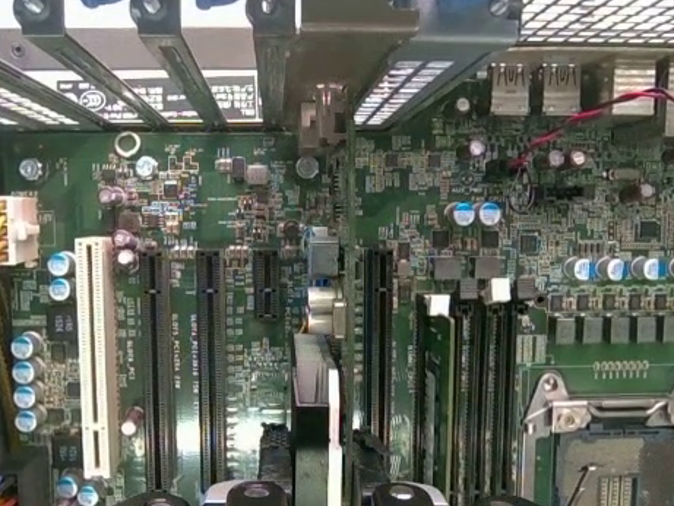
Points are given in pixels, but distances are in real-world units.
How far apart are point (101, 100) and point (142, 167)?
0.049 meters

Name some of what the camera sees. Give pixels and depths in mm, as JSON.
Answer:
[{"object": "motherboard", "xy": [556, 202], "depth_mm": 221}]

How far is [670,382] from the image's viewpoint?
0.231 metres

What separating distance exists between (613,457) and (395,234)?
0.401 ft

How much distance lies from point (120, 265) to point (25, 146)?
55 mm

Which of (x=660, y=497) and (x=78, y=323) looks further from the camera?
(x=660, y=497)

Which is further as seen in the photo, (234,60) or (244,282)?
(244,282)

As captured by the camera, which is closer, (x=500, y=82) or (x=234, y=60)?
(x=234, y=60)

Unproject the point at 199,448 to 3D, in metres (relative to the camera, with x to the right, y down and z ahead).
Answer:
(-0.052, 0.074, 0.212)

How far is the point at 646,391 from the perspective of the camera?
230 millimetres

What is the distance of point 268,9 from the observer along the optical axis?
101 millimetres

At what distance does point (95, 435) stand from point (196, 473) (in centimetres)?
4.1

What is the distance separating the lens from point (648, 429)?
9.04 inches

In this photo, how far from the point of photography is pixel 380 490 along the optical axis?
11.1cm

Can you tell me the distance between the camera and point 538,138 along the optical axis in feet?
0.717

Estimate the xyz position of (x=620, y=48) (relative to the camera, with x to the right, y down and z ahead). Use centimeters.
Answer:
(8.6, -6.2, 18.4)

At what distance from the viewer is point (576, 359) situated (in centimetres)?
22.6

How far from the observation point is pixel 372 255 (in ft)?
0.696
